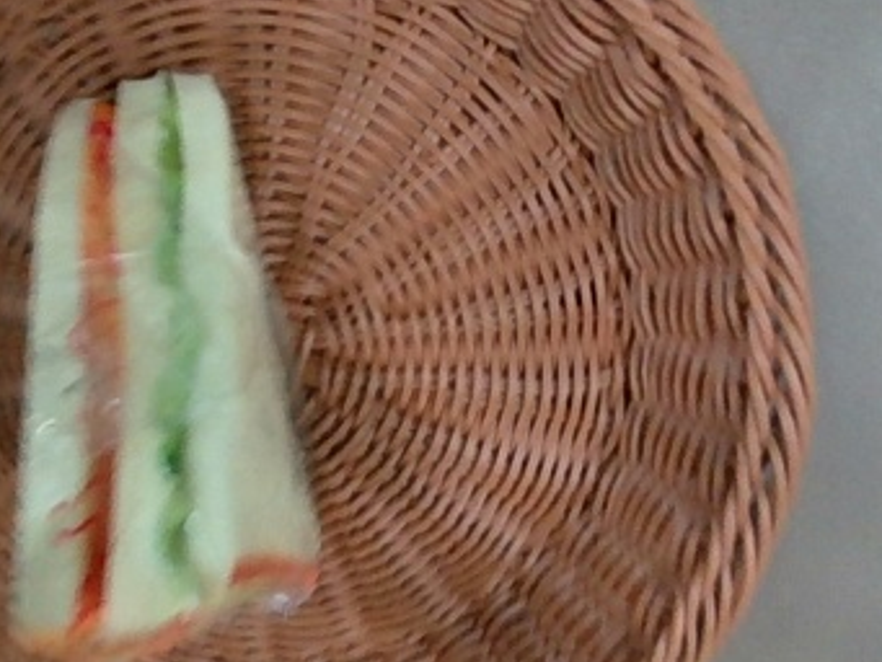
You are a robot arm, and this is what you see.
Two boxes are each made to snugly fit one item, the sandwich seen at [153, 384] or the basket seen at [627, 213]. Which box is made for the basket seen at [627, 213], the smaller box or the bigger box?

the bigger box

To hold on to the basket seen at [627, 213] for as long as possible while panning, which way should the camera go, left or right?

right

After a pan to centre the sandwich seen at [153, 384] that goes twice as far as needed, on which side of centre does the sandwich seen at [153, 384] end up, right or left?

right

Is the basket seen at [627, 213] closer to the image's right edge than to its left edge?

yes

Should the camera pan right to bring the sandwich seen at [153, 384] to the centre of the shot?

no

